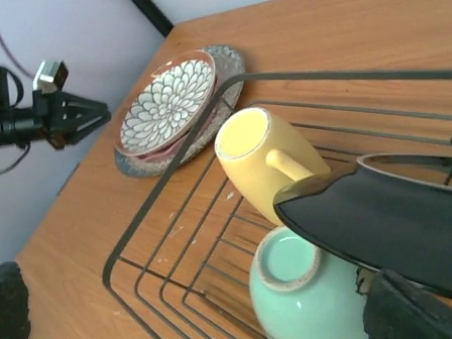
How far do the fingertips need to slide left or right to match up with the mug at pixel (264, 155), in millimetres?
right by 54 mm
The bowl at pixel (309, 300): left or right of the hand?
right
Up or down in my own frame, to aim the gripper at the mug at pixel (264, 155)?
down
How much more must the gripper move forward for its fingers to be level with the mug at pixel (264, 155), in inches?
8.4 in
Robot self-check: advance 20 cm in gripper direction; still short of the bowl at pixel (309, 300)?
no
